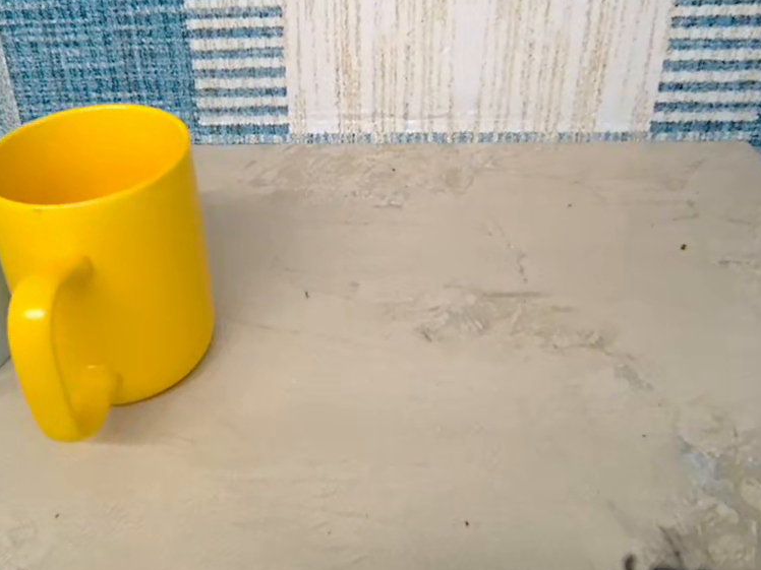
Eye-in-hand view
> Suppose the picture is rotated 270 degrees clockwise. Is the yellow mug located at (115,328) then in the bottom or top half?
Bottom.
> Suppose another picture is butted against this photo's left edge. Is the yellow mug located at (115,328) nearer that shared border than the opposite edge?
Yes.
